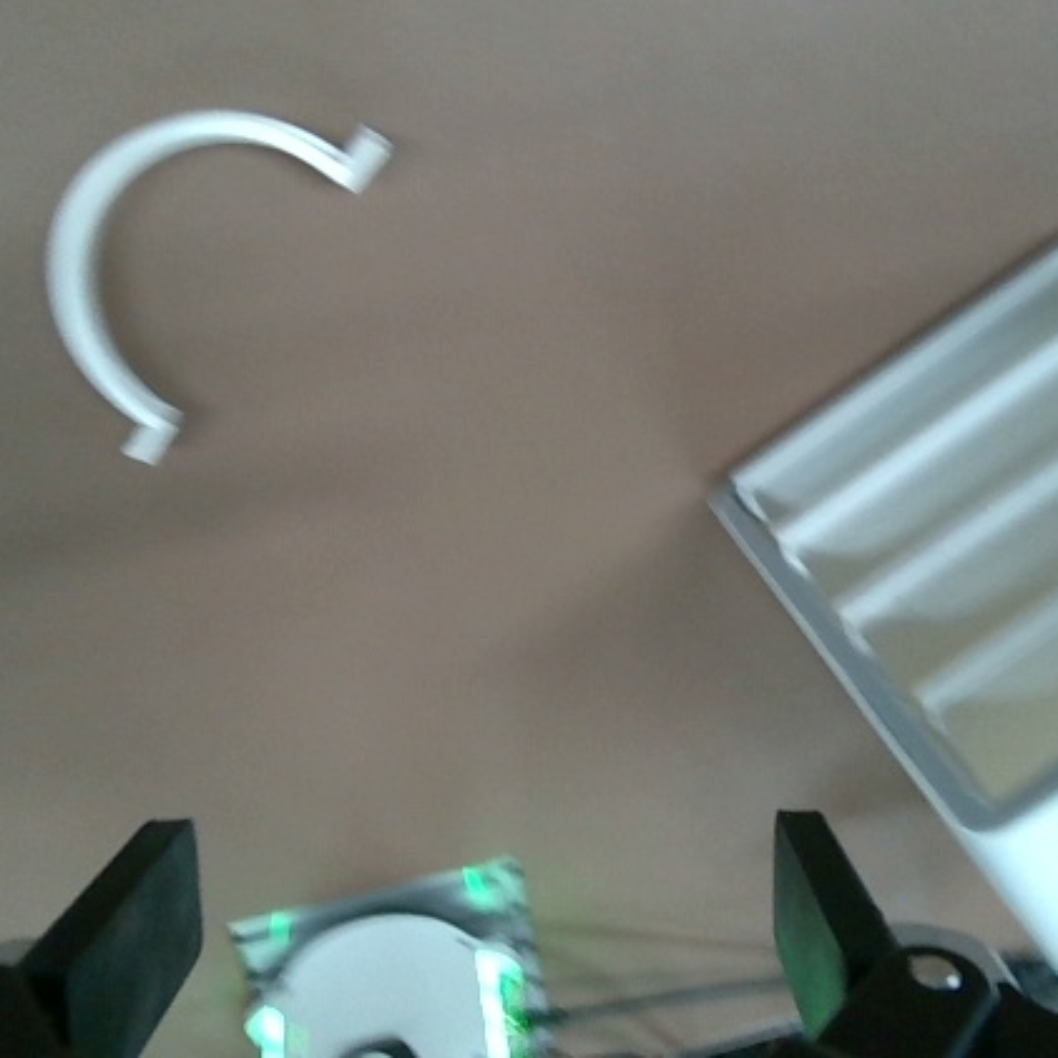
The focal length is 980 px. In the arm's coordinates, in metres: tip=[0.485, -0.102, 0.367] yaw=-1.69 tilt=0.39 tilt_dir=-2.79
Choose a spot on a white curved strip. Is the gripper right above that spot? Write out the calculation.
White curved strip: at (147, 147)
Going straight down, the gripper lands at: (395, 287)
Offset right in the picture ≈ -0.108 m
Offset up in the picture ≈ 0.074 m
Picture right, in the arm's axes = (cos(yaw), sin(yaw)) = (cos(-1.69), sin(-1.69)) = (-0.119, -0.993)
Picture up, in the arm's axes = (-sin(yaw), cos(yaw)) = (0.993, -0.119)
Move = offset right * picture right + offset up * picture up = -0.108 * (-0.119, -0.993) + 0.074 * (0.993, -0.119) = (0.086, 0.098) m
Goal = tip + move = (0.485, -0.102) + (0.086, 0.098) = (0.571, -0.004) m
Length of the move = sqrt(0.086^2 + 0.098^2) = 0.130 m
Lined up (within 0.02 m)? 0.130 >= 0.02, so no
